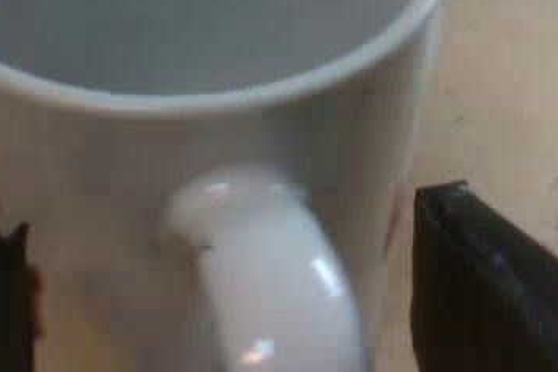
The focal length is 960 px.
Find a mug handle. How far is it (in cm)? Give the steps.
Pixel: (271, 271)
Opposite edges: (213, 313), (349, 286)
Apparent size = √((349 − 213)² + (313 − 286)²) = 139 px
Real size ≈ 1.5 cm
Depth = focal length × real size / apparent size = 960 × 1.5 / 139 = 10.4 cm
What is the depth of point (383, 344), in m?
0.195
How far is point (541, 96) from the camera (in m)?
0.249
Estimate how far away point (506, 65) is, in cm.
25.8
